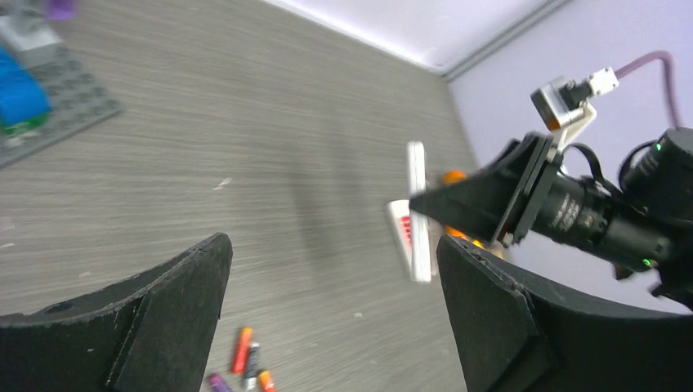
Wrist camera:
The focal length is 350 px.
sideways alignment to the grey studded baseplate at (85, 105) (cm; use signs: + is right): -24.6
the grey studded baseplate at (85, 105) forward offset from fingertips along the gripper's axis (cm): 20.1
